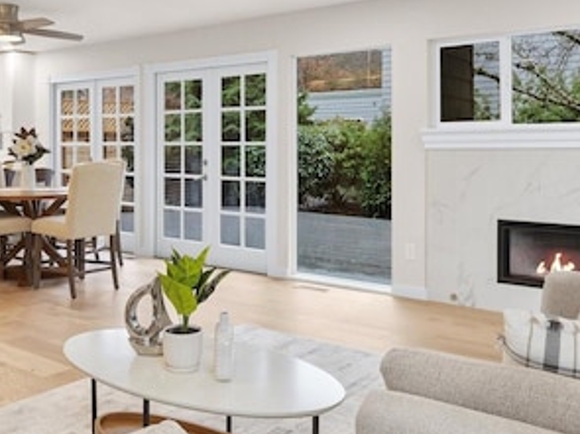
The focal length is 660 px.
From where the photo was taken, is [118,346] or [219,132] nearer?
[118,346]

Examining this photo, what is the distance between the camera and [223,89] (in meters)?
6.25

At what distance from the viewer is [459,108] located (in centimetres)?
500

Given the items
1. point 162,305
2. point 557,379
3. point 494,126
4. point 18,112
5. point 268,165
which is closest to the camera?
point 557,379

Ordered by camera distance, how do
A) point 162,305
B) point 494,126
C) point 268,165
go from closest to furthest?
point 162,305 → point 494,126 → point 268,165

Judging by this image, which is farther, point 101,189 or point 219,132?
point 219,132

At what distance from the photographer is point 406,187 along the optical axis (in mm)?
5155

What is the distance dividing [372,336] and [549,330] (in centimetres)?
281

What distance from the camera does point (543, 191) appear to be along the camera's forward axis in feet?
14.9

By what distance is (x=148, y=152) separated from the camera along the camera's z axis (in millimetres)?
6869

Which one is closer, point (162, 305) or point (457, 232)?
point (162, 305)

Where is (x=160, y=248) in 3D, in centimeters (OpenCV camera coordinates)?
(-138, 32, 692)

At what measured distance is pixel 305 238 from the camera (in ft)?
19.8

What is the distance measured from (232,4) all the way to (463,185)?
233 centimetres

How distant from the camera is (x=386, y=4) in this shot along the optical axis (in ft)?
16.7

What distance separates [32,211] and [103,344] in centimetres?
332

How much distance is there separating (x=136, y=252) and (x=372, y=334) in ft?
11.6

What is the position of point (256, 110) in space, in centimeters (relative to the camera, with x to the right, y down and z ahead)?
(-32, -98, 600)

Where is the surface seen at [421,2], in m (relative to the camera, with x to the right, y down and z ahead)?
(0.99, -1.62, 4.92)

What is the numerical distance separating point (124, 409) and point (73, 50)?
17.6 feet

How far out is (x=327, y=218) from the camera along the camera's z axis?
6.14 metres

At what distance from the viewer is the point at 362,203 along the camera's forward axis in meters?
6.10

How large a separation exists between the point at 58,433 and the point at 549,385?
80.2 inches
